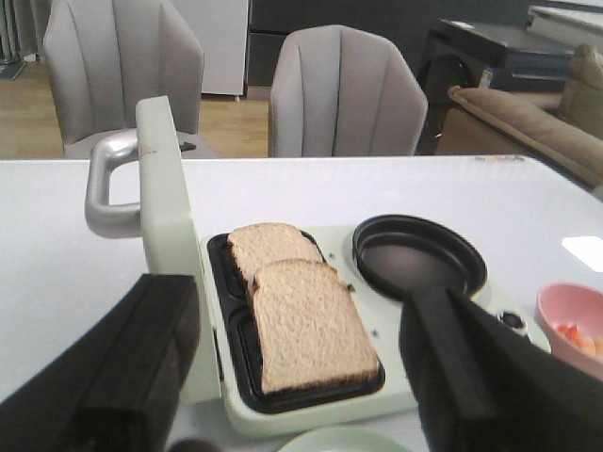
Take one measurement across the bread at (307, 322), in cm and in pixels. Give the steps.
Physical span ≈ 10.1 cm
Opposite edges: (258, 329), (358, 315)
Apparent span = √((358 - 258)² + (329 - 315)²) = 101 px
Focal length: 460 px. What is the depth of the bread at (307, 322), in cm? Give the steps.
Distance = focal length × physical span / apparent span = 460 × 10.1 / 101 = 46.0 cm
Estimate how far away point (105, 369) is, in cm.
7.6
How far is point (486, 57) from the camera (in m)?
2.054
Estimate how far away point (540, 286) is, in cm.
68.1
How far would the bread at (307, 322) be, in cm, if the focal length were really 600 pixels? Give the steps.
Distance = focal length × physical span / apparent span = 600 × 10.1 / 101 = 60.0 cm
